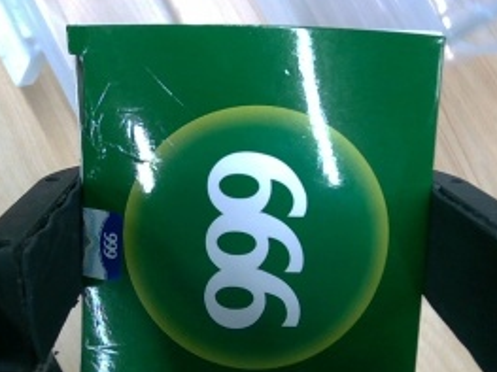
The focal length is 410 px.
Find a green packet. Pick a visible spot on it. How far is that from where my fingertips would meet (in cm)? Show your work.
Where the fingertips would meet: at (241, 186), depth ~ 11.2 cm
Green packet: at (257, 127), depth ~ 8.0 cm
Forward = object depth - fingertip depth = 8.0 - 11.2 = -3.2 cm
Right of the fingertips ~ 0.1 cm
Down from the fingertips ~ -1.3 cm
Distance = sqrt(forward**2 + right**2 + down**2) = sqrt((-3.2)**2 + 0.1**2 + (-1.3)**2) = 3.5 cm
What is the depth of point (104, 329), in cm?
8.8
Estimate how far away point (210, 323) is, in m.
0.085
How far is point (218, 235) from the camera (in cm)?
8.3
